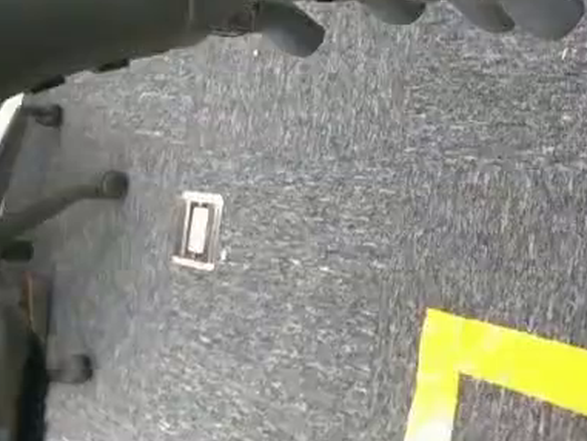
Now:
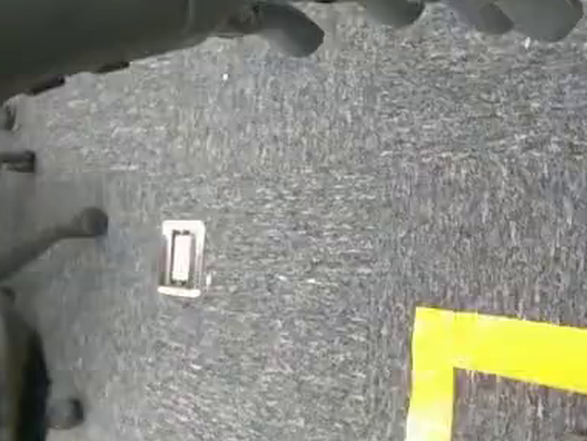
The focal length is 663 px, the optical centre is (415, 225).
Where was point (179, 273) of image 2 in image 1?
[194, 245]
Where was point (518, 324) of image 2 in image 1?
[527, 338]
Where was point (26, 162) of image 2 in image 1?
[53, 117]
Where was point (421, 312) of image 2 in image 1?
[431, 314]
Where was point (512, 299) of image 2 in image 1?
[524, 313]
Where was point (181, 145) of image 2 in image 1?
[205, 117]
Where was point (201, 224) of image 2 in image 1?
[219, 198]
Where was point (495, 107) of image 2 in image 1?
[525, 115]
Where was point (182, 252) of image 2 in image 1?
[199, 224]
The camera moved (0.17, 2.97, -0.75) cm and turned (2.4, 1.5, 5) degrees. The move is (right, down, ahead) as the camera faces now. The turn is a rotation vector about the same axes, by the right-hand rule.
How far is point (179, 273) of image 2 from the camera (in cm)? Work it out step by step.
Match in image 1: (194, 245)
Lens distortion: small
Corrected for the turn = (194, 245) rotated by (-2.4, -1.5, -5) degrees = (178, 293)
Shift in y = 293 - 273 = 20 px
Pixels from centre = 293 - 225 = 68 px
Depth = (focal length * move down - pixels from centre * move ahead) / shift = (663 * 2.97 - 68 * (-0.75)) / 20 = (1969.11 - (-51)) / 20 = 2020.11 / 20 = 101.0 cm
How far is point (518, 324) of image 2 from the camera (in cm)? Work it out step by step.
Match in image 1: (527, 338)
Lens distortion: small
Corrected for the turn = (527, 338) rotated by (-2.4, -1.5, -5) degrees = (521, 357)
Shift in y = 357 - 324 = 33 px
Pixels from centre = 357 - 225 = 132 px
Depth = (focal length * move down - pixels from centre * move ahead) / shift = (663 * 2.97 - 132 * (-0.75)) / 33 = (1969.11 - (-99)) / 33 = 2068.11 / 33 = 62.7 cm
